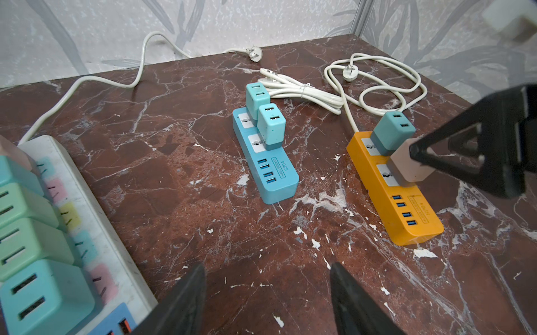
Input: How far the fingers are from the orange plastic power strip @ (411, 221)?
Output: 21.2 cm
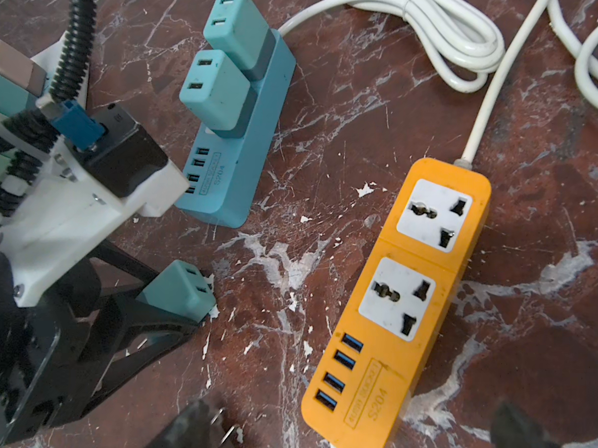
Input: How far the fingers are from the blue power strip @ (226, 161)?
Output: 21.4 cm
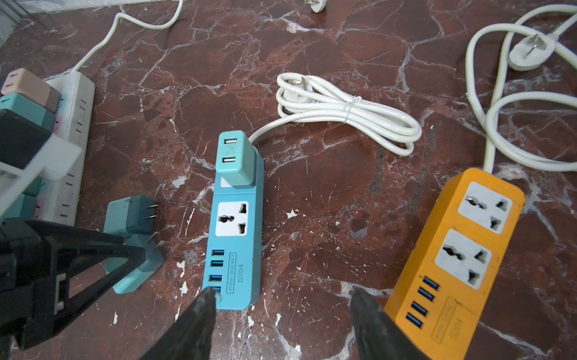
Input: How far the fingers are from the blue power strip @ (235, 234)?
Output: 12.2 cm
